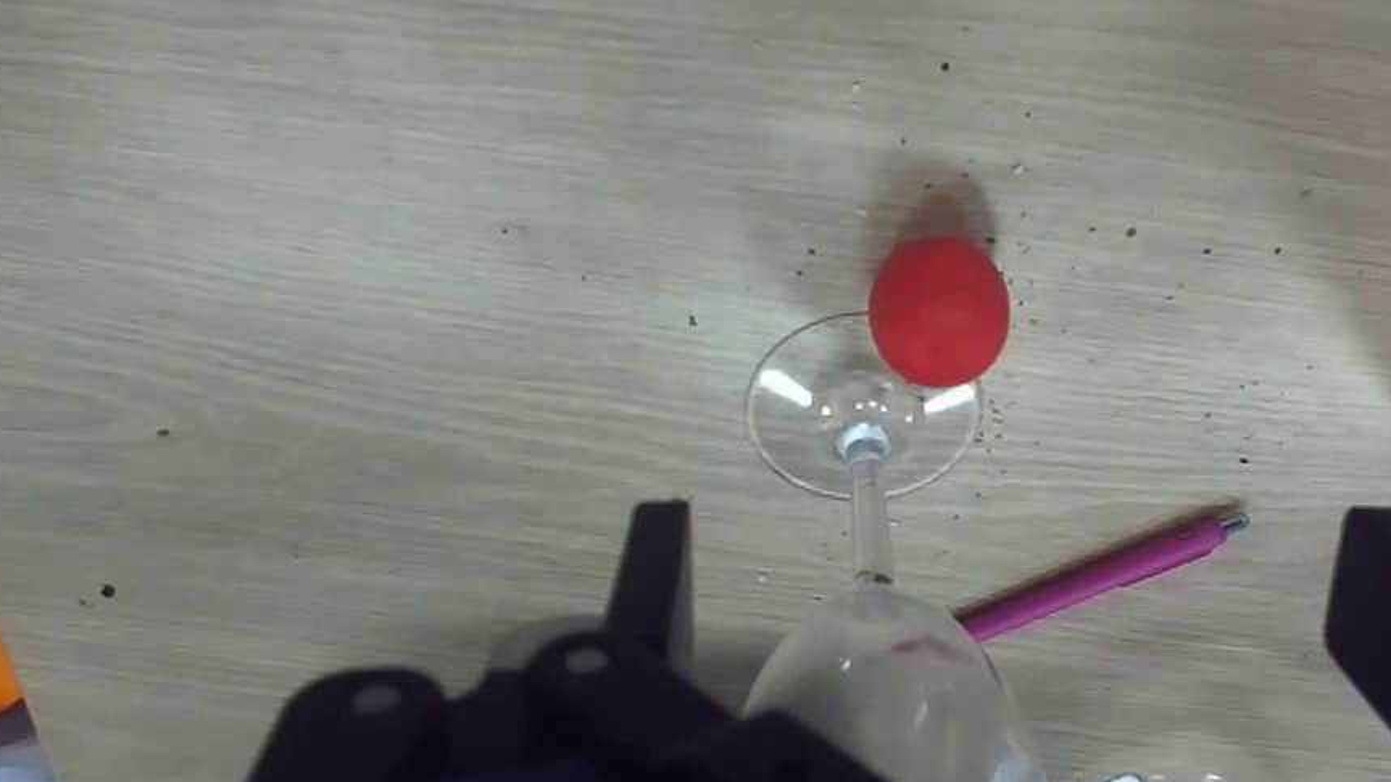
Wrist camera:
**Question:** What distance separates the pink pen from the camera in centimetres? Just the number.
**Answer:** 42.4

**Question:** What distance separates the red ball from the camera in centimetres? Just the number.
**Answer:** 33.0

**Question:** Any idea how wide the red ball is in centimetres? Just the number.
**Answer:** 3.9

